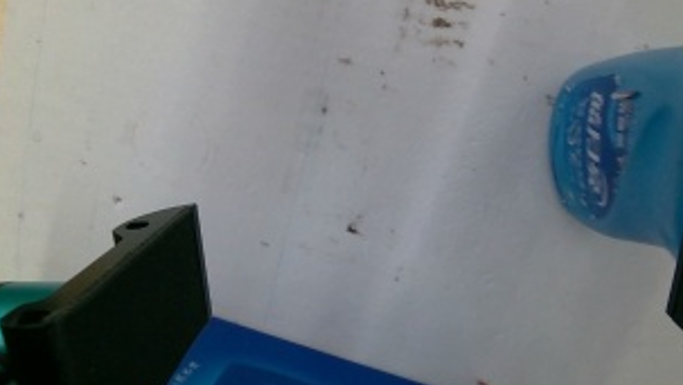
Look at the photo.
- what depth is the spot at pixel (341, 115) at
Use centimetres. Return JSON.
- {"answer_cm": 30.4}
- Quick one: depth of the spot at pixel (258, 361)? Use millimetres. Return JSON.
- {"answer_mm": 292}
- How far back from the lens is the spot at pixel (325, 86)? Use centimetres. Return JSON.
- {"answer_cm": 30.3}
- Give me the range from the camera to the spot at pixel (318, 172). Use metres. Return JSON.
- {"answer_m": 0.311}
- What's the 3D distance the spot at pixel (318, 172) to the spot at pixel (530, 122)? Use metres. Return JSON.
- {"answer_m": 0.133}
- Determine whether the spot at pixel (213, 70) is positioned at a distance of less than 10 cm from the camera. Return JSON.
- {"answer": false}
